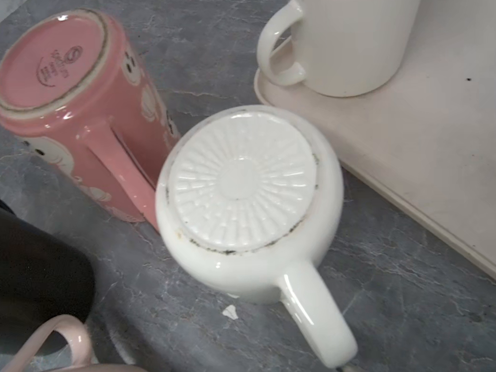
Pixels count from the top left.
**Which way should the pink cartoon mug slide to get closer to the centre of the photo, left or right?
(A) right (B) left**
A

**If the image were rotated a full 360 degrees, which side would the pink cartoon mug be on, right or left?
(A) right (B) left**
B

